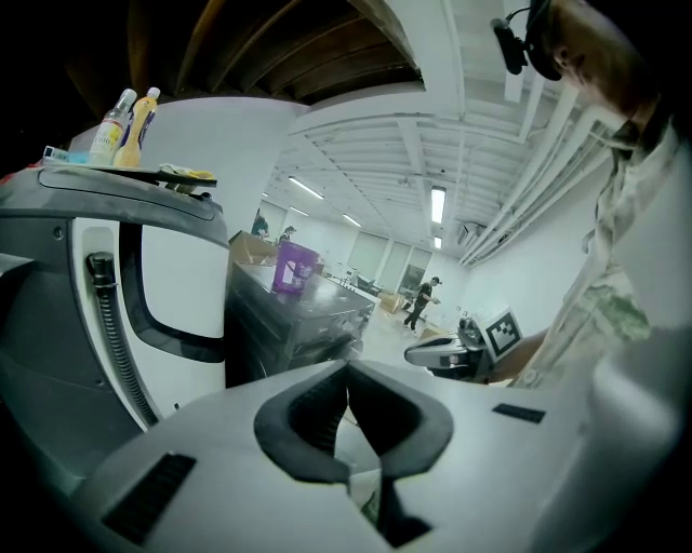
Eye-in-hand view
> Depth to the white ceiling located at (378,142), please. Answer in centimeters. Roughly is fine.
188
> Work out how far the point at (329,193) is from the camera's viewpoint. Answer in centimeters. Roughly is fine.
456
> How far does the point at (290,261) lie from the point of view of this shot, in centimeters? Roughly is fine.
59
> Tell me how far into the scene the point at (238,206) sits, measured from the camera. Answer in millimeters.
1360
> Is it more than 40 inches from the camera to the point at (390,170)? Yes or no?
yes
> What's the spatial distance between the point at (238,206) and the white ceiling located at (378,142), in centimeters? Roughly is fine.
203
